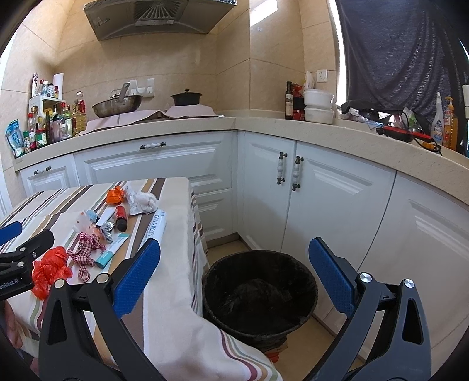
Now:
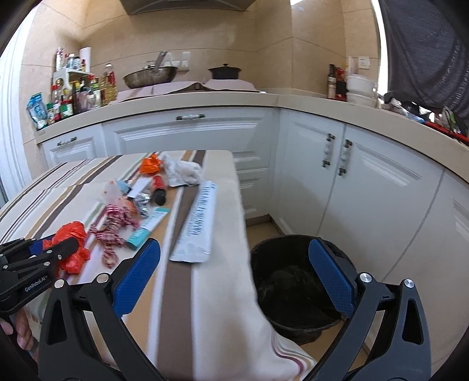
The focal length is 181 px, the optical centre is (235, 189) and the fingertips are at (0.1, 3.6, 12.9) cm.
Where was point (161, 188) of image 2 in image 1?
[122, 217]
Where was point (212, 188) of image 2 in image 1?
[161, 215]
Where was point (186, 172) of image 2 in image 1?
[143, 202]
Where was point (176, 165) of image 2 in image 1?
[135, 196]
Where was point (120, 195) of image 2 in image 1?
[90, 224]
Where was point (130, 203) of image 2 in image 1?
[98, 230]
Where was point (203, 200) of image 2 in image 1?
[153, 226]
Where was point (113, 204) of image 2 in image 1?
[84, 232]
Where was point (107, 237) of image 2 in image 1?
[81, 258]
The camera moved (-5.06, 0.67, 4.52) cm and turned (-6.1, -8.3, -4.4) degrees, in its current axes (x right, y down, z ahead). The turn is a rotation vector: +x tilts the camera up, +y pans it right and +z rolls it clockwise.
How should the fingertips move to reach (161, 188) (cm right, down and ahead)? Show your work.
Same point in image 1: (122, 217)
Lens distortion: too large to triangulate
Depth by eye ≈ 27.4 cm
Right of the camera ≈ -11.8 cm
Down from the camera ≈ -0.1 cm
Offset = (right, down, depth) − fingertips = (-11.8, -0.1, 27.4) − (0.1, 3.6, 12.9) = (-11.9, -3.7, 14.5) cm
If I closed now, would that point be between the fingertips? no
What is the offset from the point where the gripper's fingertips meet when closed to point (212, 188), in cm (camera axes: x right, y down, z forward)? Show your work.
Same point in image 1: (161, 215)
Lens distortion: too large to triangulate
Depth by eye ≈ 25.8 cm
Right of the camera = (x − centre x) × depth ÷ focal length = (212 − 235) × 25.8 ÷ 181 = -3.3 cm
Down from the camera = (y − centre y) × depth ÷ focal length = (188 − 189) × 25.8 ÷ 181 = -0.1 cm
Offset = (right, down, depth) − fingertips = (-3.3, -0.1, 25.8) − (0.1, 3.6, 12.9) = (-3.4, -3.7, 12.9) cm
If I closed now, would that point be between the fingertips? no
